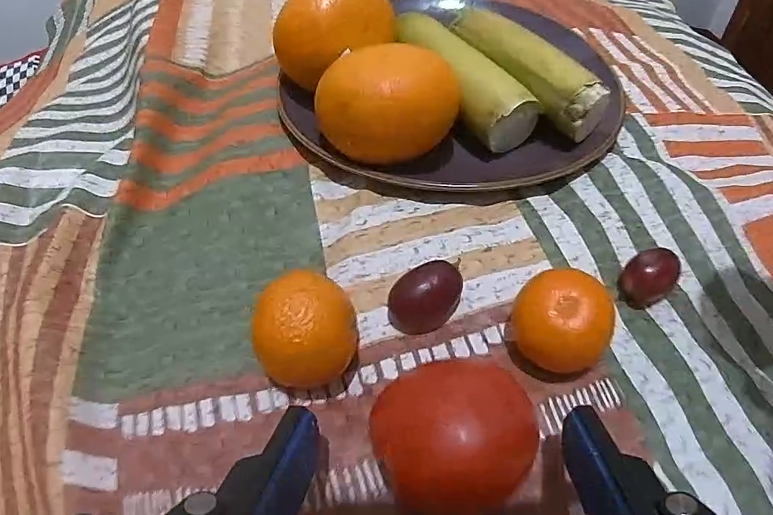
> Check whether the width of the red tomato is under 3 cm.
No
> What is the depth value of the patchwork cloth? Tell me briefly.
It's 17.8 cm away.
> How far is the red tomato from where the picture was taken? Tell me briefly.
Around 10.6 cm.
> dist the dark plate @ x=515, y=167 to the patchwork cloth @ x=183, y=234? Tell me briefly.
About 15.5 cm apart.
